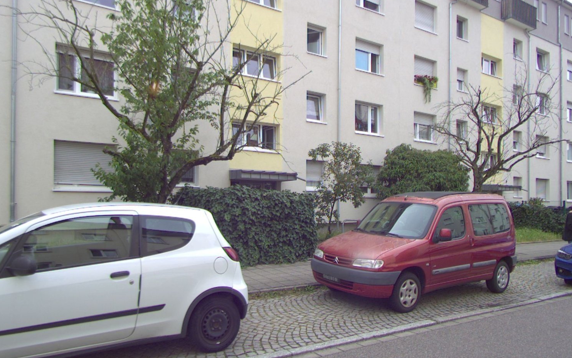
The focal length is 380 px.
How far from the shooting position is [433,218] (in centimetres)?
615

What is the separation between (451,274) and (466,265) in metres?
0.40

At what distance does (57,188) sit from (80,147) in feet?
4.58

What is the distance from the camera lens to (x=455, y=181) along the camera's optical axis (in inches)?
618

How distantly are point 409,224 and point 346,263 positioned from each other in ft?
8.12

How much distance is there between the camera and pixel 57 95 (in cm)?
1083

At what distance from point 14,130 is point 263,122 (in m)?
8.32

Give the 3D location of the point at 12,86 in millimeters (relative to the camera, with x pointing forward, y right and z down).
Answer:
(10150, -7587, -2455)

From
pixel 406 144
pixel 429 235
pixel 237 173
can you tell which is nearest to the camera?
pixel 429 235

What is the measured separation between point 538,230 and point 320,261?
13.9 m

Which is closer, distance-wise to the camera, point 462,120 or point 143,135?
point 143,135

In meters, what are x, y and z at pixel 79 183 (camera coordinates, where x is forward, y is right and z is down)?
(11.26, -6.36, 0.13)

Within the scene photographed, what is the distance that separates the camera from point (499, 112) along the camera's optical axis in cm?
2409

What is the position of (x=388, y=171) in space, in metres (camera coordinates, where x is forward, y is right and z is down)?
(16.08, 4.22, -0.30)

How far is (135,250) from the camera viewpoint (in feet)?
11.5

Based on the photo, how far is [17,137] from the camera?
402 inches

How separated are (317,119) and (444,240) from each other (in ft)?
35.1

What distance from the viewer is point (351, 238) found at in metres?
6.10

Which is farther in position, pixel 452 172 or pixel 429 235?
pixel 452 172

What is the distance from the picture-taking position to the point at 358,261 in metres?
5.61

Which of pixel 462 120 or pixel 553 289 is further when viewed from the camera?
pixel 462 120

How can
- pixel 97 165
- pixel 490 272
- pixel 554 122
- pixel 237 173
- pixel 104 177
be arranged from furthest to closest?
pixel 554 122 → pixel 237 173 → pixel 97 165 → pixel 104 177 → pixel 490 272

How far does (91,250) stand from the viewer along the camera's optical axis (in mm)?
4359
